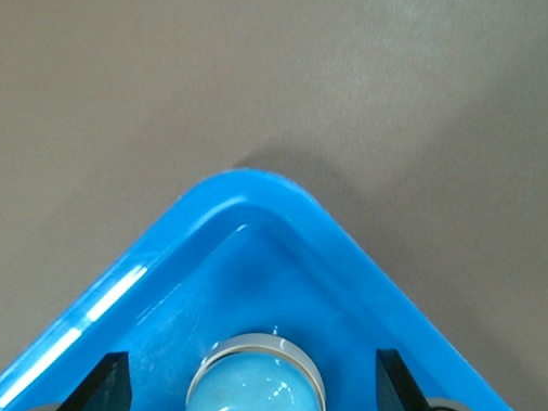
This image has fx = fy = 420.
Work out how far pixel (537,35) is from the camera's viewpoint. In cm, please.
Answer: 18.4 cm.
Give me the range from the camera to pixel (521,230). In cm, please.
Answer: 19.0 cm.
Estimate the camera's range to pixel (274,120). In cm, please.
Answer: 19.6 cm.
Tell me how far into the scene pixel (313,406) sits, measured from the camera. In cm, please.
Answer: 17.9 cm.
